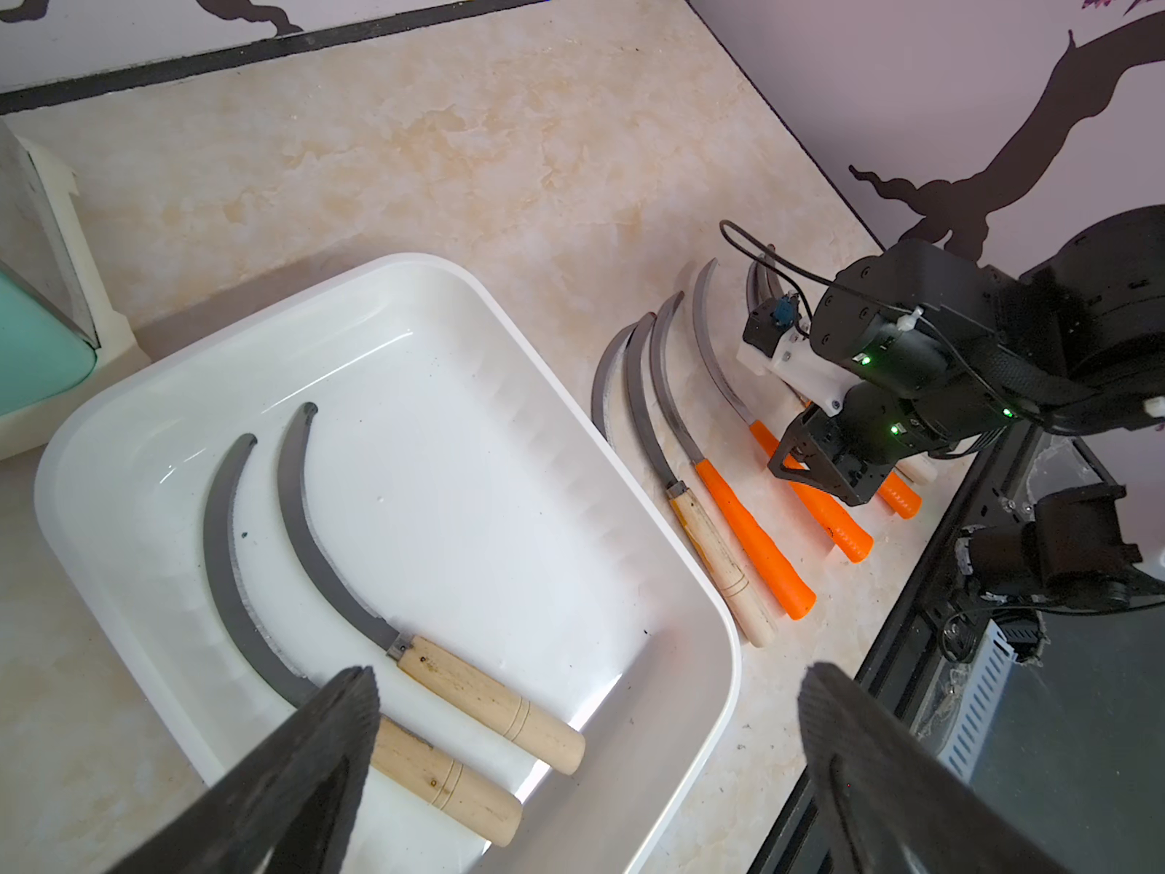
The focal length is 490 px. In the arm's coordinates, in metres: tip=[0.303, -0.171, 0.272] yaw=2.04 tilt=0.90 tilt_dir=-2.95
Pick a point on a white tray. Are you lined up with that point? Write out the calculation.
White tray: at (711, 642)
Spot straight below the gripper: (457, 650)
Error right in the image ≈ 0.161 m
Error up in the image ≈ 0.004 m
Image right, in the arm's axes = (cos(yaw), sin(yaw)) = (cos(2.04), sin(2.04)) = (-0.452, 0.892)
Image up, in the arm's axes = (-sin(yaw), cos(yaw)) = (-0.892, -0.452)
Move = error right * image right + error up * image up = 0.161 * (-0.452, 0.892) + 0.004 * (-0.892, -0.452) = (-0.076, 0.142) m
Target = tip + move = (0.303, -0.171) + (-0.076, 0.142) = (0.227, -0.029) m
Length of the move = sqrt((-0.076)^2 + 0.142^2) = 0.161 m
Lined up (within 0.02 m)? 0.161 >= 0.02, so no
